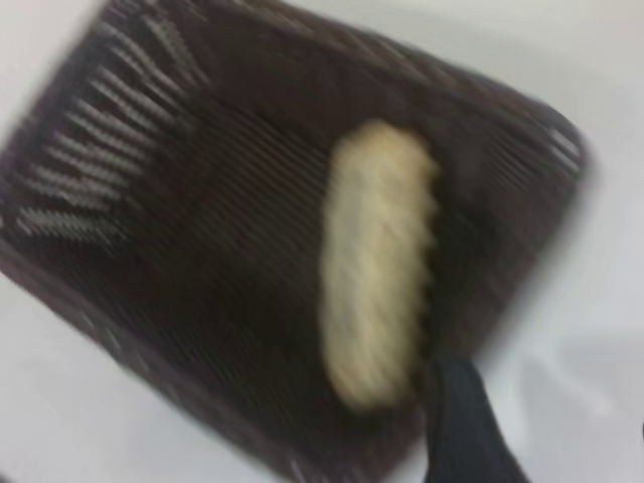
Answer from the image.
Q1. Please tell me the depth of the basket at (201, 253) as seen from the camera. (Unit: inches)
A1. 16.0 inches.

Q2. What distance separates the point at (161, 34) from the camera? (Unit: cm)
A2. 37.8 centimetres.

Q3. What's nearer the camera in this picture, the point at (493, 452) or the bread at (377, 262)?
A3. The point at (493, 452).

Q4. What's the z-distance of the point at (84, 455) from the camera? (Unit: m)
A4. 0.422 metres.

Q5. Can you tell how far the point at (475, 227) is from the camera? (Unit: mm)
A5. 352 millimetres.

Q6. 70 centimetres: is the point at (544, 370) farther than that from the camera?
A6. No.

